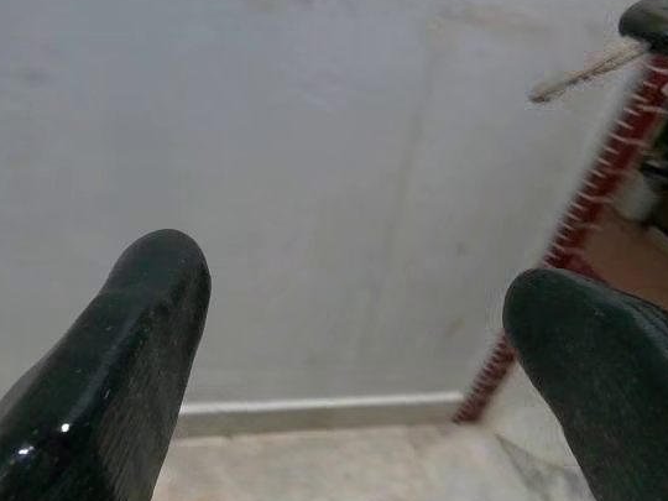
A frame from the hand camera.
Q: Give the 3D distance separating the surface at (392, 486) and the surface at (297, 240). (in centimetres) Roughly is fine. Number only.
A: 53
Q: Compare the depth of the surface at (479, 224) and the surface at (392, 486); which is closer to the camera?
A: surface at (479, 224)
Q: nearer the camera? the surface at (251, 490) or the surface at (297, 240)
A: surface at (297, 240)
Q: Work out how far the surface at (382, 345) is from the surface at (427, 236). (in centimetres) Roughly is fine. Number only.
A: 24
